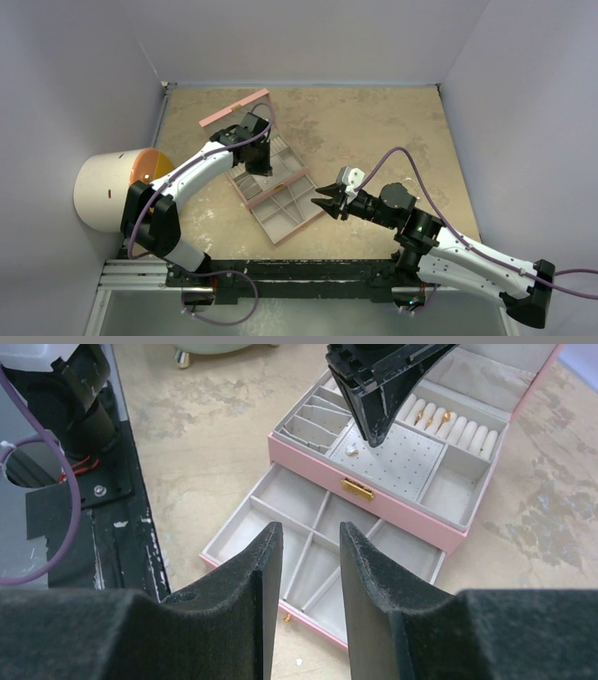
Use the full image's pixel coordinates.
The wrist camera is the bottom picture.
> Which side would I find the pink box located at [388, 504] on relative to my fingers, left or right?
right
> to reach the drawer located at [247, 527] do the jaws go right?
No.
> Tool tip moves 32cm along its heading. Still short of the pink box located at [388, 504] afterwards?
No.
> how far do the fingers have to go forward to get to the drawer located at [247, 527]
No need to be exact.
It's 0.14m.
